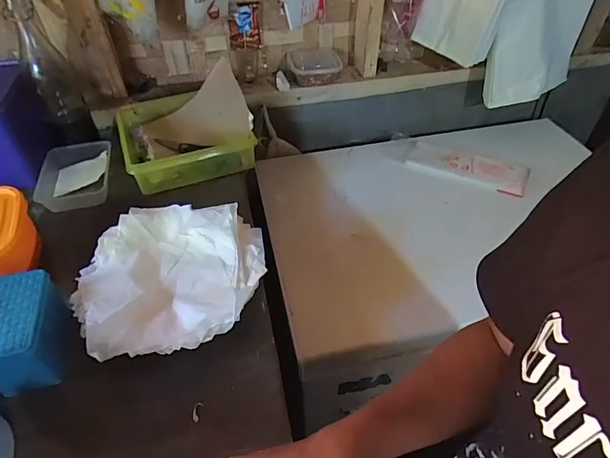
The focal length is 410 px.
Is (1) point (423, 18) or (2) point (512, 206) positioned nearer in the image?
(2) point (512, 206)

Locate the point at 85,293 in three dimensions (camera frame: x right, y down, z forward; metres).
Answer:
(-0.285, 0.084, 0.529)

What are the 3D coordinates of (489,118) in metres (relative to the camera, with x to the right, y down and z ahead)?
(0.490, -0.293, 1.080)

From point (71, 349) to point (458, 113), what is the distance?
1005 millimetres

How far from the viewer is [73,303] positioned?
1.745 feet

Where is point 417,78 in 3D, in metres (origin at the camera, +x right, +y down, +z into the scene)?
(0.276, -0.369, 0.998)

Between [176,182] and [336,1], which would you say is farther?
[336,1]

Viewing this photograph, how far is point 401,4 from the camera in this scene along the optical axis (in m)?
0.92

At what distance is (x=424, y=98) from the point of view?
1.04 meters

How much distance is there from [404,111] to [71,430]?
943 millimetres

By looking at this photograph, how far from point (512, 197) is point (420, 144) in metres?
0.26

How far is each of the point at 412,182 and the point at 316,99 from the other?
0.31 meters

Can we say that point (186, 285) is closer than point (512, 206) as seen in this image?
Yes

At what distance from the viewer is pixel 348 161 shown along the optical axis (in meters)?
0.96

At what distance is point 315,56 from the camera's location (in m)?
1.02

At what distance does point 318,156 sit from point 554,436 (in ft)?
2.83

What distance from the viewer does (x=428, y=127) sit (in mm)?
1085

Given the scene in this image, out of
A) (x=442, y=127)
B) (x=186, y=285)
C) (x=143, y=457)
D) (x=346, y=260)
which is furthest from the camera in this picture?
(x=442, y=127)

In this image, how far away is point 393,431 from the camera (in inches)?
14.02

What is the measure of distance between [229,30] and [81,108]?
0.35m

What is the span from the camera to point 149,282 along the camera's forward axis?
0.55 metres

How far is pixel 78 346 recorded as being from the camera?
521mm

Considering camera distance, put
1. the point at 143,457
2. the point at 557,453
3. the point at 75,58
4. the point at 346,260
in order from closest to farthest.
the point at 557,453 → the point at 143,457 → the point at 346,260 → the point at 75,58
